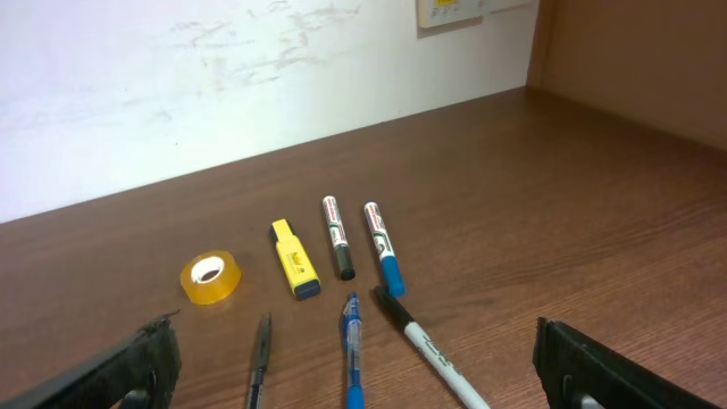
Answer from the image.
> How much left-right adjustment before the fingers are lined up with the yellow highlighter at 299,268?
5.8 centimeters left
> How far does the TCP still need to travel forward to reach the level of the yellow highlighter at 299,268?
21.7 centimeters
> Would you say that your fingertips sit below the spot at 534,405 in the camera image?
no
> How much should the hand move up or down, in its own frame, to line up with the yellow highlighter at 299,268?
12.8 centimeters down
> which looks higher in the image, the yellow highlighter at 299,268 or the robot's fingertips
the yellow highlighter at 299,268
